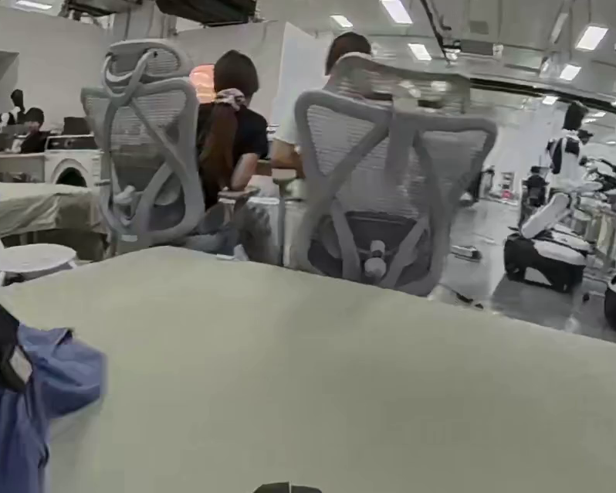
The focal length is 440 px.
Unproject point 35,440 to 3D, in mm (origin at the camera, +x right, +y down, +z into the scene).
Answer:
(-245, 168, 318)

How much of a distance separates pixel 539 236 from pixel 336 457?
3665 millimetres

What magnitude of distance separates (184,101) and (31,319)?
903mm

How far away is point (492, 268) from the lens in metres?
3.49

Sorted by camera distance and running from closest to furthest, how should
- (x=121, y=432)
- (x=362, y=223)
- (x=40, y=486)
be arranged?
(x=40, y=486)
(x=121, y=432)
(x=362, y=223)

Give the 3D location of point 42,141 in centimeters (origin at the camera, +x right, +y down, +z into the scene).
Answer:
(-178.8, -76.1, 260.2)

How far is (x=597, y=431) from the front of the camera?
46.5cm

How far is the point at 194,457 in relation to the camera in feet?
1.26

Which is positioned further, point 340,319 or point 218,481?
point 340,319

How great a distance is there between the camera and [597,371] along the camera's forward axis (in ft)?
2.12

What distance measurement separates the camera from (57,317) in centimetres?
67.2

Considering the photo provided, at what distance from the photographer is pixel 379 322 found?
2.592 ft

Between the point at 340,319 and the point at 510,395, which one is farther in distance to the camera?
the point at 340,319

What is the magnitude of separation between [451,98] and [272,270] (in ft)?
1.99

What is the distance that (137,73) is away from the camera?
130.2 cm

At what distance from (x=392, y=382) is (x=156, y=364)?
32.6 centimetres

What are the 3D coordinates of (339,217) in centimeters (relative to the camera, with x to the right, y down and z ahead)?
(8.5, -7.9, 119.1)

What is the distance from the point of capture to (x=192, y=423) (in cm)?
44.2

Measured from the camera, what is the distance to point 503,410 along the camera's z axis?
1.690 feet

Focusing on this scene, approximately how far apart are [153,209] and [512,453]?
4.610ft

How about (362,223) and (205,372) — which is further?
(362,223)

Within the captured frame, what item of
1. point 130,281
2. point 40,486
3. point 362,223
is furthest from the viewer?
point 362,223

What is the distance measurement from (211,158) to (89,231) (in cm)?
84.7
